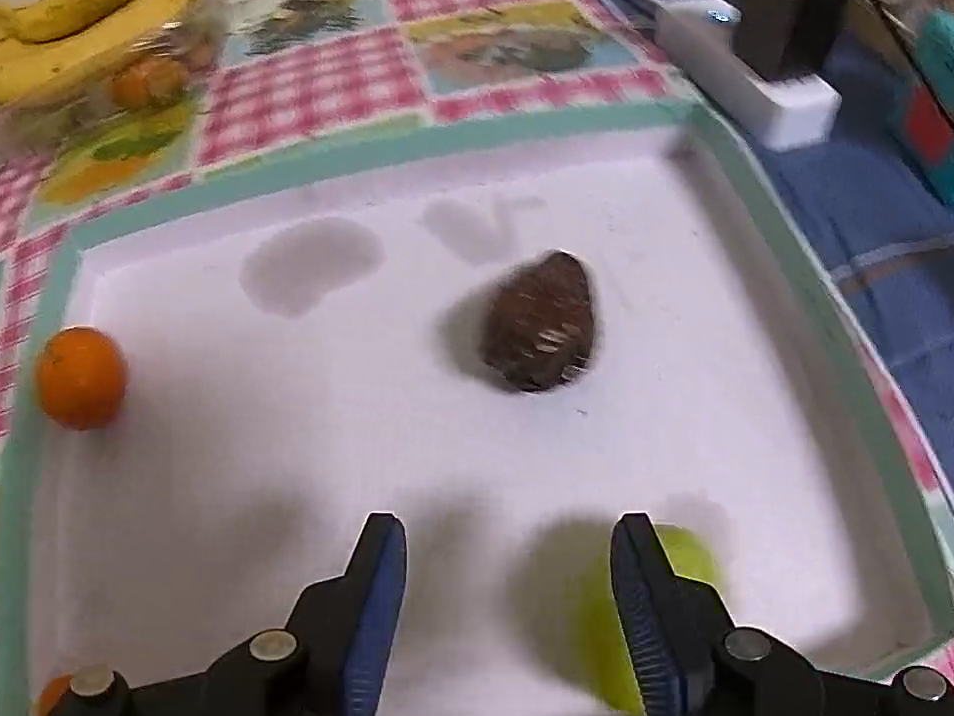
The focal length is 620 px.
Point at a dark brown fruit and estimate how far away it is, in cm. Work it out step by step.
Pixel: (542, 311)
Opposite edges: (486, 316), (595, 326)
Span in pixels = sqrt((595 - 486)^2 + (326 - 316)^2) = 109 px
Actual span: about 3.4 cm
Depth = focal length * actual span / span in pixels = 620 * 3.4 / 109 = 19.3 cm
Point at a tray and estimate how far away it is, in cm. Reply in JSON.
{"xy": [292, 311], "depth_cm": 22.5}
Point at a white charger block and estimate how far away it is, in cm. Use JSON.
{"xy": [792, 112], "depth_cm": 26.1}
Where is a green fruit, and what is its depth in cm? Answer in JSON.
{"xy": [608, 667], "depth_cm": 15.2}
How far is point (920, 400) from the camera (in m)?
0.20
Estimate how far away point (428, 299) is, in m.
0.23
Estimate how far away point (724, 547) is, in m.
0.17
